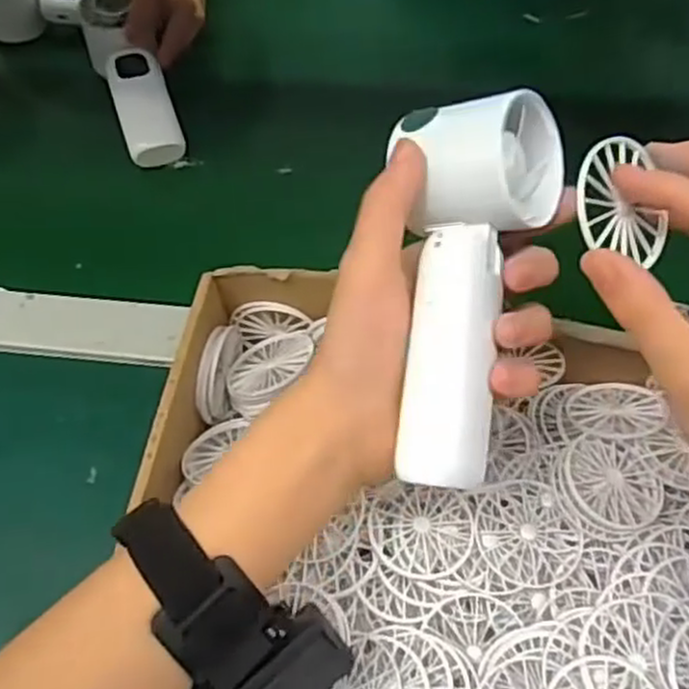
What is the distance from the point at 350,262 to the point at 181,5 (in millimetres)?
394

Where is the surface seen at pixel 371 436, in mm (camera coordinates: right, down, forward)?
(11, 34, 288)

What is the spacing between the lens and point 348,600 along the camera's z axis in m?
0.358

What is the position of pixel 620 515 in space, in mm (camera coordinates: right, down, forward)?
(135, 82, 366)

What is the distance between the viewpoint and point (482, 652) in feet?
1.115

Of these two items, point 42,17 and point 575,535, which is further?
point 42,17

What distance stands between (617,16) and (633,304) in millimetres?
735

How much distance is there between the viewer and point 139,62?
0.564 metres

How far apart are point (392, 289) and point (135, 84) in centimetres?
36.8

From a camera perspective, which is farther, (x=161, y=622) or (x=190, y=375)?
(x=190, y=375)

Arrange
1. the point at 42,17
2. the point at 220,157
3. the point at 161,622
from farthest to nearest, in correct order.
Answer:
1. the point at 220,157
2. the point at 42,17
3. the point at 161,622

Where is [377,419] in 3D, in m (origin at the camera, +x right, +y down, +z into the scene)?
(0.013, 0.028, 0.286)

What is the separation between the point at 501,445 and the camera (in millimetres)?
394

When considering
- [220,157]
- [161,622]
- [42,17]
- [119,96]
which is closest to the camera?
[161,622]

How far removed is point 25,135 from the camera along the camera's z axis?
127.9 cm

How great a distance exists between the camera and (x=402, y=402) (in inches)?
11.21

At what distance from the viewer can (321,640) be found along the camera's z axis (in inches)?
11.82

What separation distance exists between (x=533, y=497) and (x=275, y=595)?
0.133m

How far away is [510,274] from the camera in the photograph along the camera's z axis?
11.51 inches

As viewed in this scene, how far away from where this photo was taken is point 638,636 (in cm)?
32.5

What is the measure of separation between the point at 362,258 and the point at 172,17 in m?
0.390

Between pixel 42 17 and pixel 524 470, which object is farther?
pixel 42 17

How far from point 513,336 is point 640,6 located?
73.0cm
